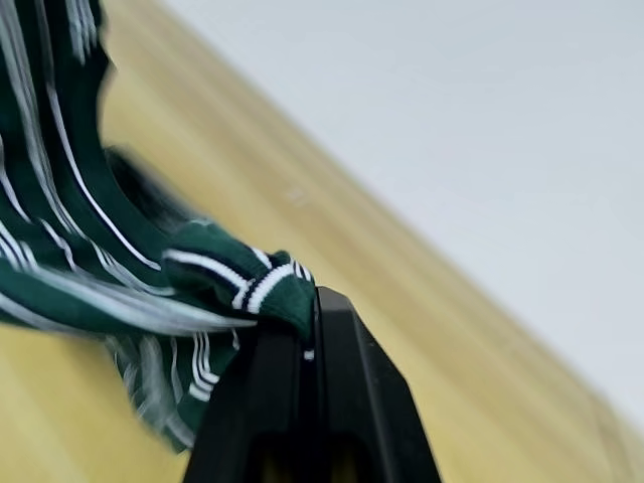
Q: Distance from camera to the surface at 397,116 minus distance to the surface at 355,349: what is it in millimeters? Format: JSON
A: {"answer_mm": 448}
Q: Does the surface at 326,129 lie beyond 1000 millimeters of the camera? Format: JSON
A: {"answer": false}
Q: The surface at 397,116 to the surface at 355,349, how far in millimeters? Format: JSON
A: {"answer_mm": 532}
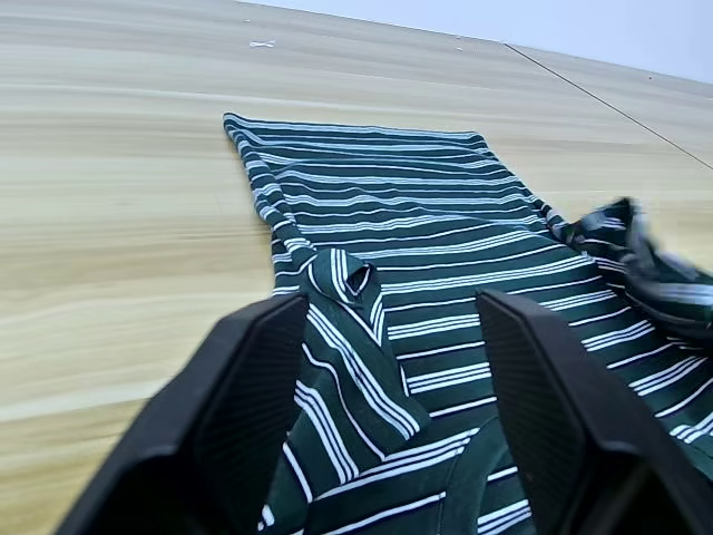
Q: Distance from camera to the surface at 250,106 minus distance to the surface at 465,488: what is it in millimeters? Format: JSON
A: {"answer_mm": 206}
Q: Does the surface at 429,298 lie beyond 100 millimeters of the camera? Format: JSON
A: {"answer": true}
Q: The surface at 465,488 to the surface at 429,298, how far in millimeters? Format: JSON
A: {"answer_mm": 109}
